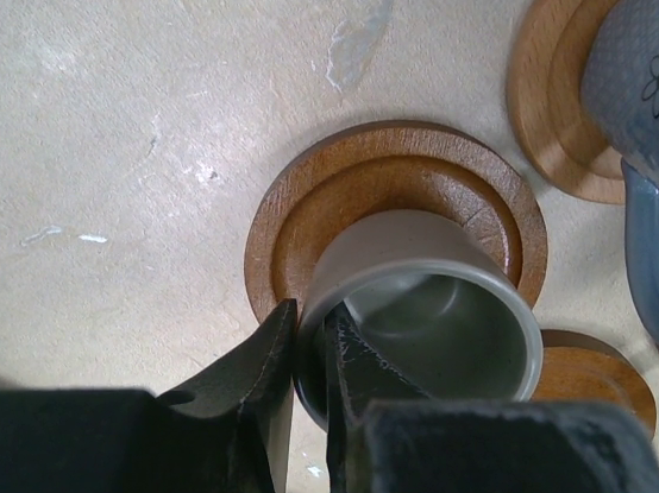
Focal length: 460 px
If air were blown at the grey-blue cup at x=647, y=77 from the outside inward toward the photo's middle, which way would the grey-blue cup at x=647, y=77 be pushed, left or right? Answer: left
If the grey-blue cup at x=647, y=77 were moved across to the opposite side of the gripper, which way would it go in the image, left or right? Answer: left
